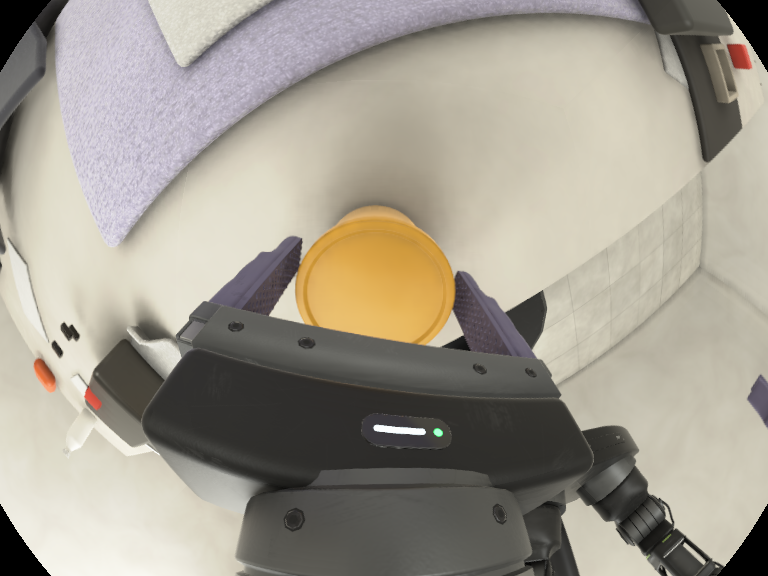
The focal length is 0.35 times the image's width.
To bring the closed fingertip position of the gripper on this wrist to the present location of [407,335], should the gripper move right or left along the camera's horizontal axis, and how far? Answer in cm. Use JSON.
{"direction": "right", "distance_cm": 1.8}

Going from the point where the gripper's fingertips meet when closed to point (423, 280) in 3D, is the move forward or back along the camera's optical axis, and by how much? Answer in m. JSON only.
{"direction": "back", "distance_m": 0.043}

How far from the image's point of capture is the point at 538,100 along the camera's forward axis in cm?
15.5

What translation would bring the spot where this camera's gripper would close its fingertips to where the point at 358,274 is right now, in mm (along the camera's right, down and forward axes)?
(-10, 6, -45)

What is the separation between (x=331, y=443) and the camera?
0.043m

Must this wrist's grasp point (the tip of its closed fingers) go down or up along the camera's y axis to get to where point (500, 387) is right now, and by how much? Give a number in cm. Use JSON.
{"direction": "down", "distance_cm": 4.2}

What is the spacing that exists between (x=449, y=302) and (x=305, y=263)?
0.269 feet

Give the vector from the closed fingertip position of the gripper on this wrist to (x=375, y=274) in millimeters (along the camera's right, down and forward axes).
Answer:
(-1, 6, -45)

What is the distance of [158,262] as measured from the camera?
211 millimetres

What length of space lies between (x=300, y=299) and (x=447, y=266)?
8.2 centimetres

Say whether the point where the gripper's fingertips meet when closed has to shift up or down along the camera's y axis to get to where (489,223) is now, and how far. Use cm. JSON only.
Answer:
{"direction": "up", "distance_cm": 4.1}

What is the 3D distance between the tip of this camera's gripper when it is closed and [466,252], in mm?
83

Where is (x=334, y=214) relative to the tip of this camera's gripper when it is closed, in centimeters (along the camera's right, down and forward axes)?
(-3.5, -4.4, 1.6)

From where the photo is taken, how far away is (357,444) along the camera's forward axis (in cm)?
4.4

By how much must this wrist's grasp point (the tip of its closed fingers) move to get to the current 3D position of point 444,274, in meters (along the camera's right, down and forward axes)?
(0.036, 0.006, -0.046)

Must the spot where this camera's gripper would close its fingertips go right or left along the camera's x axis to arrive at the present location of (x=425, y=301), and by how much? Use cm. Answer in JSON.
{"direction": "right", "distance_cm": 2.7}

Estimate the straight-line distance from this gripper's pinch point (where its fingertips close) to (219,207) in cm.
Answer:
14.9

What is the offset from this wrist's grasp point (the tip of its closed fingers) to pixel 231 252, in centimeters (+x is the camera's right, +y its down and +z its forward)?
(-13.4, -1.9, 2.6)

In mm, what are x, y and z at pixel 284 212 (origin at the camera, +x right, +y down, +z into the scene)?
(-80, -61, 198)

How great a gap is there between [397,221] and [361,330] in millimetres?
68
